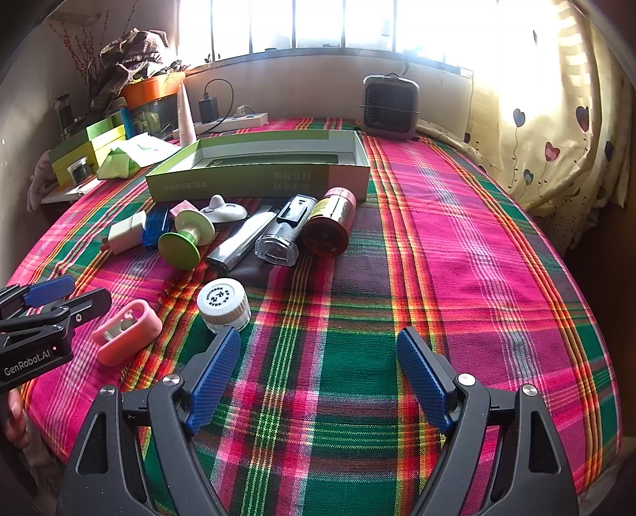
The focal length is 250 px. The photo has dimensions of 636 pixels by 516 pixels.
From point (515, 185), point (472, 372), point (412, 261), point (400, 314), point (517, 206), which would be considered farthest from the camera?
point (515, 185)

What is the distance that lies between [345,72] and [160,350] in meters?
0.713

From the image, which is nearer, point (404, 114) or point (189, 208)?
point (189, 208)

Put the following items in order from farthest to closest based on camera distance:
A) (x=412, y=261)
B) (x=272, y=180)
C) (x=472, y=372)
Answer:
(x=272, y=180) → (x=412, y=261) → (x=472, y=372)

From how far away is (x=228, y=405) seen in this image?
9.4cm

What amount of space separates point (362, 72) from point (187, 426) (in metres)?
0.735

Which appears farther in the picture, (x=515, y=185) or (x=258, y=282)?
(x=515, y=185)

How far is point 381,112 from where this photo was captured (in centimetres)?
39.6

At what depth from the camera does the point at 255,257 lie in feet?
0.543

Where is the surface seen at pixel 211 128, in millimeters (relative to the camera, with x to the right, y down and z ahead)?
(-259, -341, 495)

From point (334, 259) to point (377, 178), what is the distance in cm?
15.5

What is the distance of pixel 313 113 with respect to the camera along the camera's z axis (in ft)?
1.968

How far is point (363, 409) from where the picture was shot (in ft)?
0.309

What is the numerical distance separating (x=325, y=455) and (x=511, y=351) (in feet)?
0.397

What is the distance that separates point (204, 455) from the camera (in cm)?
7.4

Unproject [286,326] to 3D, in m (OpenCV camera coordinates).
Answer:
(-0.016, 0.032, 0.128)

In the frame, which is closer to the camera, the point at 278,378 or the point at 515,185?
the point at 278,378

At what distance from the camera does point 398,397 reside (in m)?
0.097

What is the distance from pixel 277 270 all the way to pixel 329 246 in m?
0.037

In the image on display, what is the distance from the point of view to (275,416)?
3.61 inches

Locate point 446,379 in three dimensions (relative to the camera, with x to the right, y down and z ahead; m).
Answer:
(0.044, 0.039, 0.068)

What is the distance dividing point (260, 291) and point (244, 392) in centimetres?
6.3

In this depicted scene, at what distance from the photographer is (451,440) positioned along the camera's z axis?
45mm
